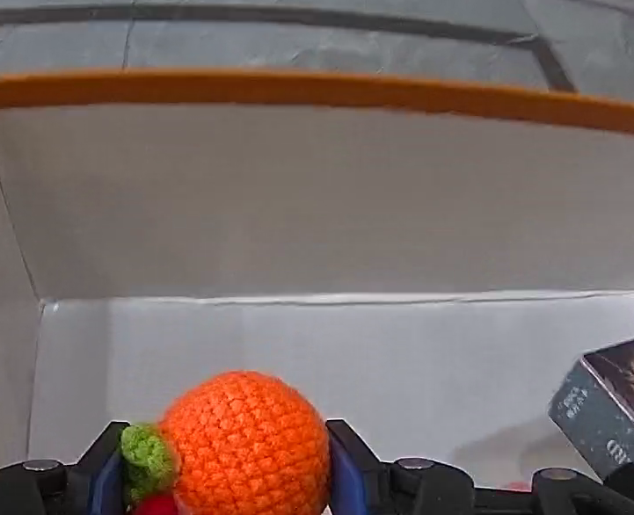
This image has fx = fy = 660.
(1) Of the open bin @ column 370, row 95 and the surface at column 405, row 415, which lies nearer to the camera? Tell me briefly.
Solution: The open bin @ column 370, row 95, it seems.
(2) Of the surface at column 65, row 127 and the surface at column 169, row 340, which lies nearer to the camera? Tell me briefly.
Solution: The surface at column 65, row 127, it seems.
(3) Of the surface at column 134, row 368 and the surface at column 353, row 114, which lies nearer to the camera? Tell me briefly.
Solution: The surface at column 353, row 114, it seems.
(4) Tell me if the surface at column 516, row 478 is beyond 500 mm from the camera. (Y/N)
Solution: N
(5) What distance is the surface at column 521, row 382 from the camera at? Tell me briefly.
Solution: Maybe 266 mm.
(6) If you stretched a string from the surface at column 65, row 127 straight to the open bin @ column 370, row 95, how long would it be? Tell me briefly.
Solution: Roughly 90 mm in a straight line.
